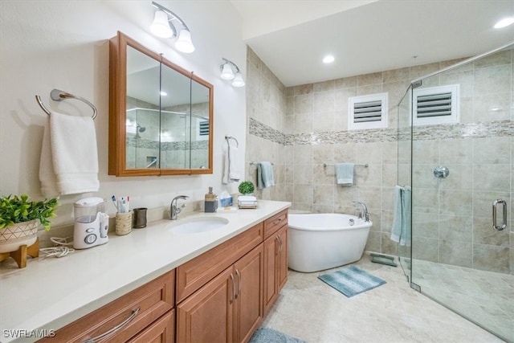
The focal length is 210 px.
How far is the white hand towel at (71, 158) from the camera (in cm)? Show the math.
Edge pixels: (72, 115), (77, 193)
Real size ≈ 33.2 cm
Size in pixels = √((77 - 72)² + (193 - 115)²) = 78 px
Depth = focal length × real size / size in pixels = 210 × 33.2 / 78 = 89.4 cm
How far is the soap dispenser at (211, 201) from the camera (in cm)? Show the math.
Edge pixels: (210, 186), (210, 212)
Real size ≈ 20.2 cm
Size in pixels = 212 - 186 = 26 px
Depth = focal length × real size / size in pixels = 210 × 20.2 / 26 = 163.2 cm
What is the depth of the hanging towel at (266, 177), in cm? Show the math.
Edge pixels: (264, 161), (265, 188)
Real size ≈ 32.3 cm
Size in pixels = √((265 - 264)² + (188 - 161)²) = 27 px
Depth = focal length × real size / size in pixels = 210 × 32.3 / 27 = 251.2 cm
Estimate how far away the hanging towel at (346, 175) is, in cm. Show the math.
Edge pixels: (345, 162), (345, 185)
Real size ≈ 32.8 cm
Size in pixels = 185 - 162 = 23 px
Depth = focal length × real size / size in pixels = 210 × 32.8 / 23 = 299.5 cm
